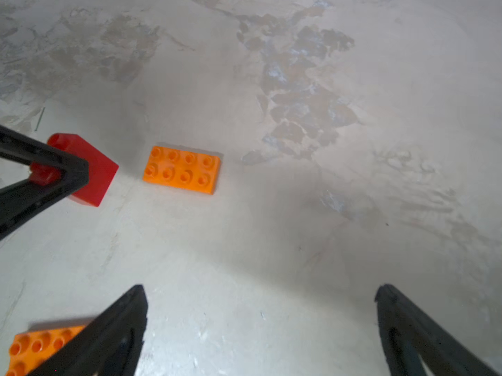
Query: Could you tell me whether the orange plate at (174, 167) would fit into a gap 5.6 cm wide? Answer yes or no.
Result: yes
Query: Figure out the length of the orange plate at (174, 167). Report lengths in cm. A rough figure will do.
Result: around 6 cm
